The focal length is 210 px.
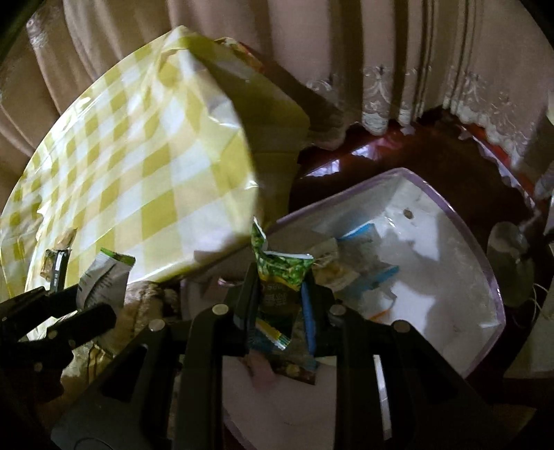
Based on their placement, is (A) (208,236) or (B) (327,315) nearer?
(B) (327,315)

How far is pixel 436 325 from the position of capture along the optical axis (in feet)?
0.700

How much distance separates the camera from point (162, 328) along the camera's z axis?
63 mm

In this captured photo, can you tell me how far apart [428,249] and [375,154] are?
0.957m

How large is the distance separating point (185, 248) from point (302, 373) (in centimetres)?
21.2

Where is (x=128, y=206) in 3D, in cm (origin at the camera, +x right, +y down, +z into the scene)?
(-22.0, -1.4, 25.3)

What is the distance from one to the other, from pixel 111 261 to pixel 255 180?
152 millimetres

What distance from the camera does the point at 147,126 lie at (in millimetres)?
338

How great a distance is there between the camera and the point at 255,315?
0.290 ft

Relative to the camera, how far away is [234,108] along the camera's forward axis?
8.95 inches

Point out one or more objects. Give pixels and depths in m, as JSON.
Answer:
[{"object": "green snack packet", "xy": [280, 277], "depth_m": 0.106}]

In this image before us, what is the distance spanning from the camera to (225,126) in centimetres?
22.3

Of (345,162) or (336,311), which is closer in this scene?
(336,311)

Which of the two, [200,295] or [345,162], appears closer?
[200,295]

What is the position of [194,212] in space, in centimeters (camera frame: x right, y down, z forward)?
(-9.3, -0.4, 21.9)

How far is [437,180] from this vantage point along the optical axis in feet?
2.927

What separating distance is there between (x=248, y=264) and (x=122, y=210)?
20.5 centimetres

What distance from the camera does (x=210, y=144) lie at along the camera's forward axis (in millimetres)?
247
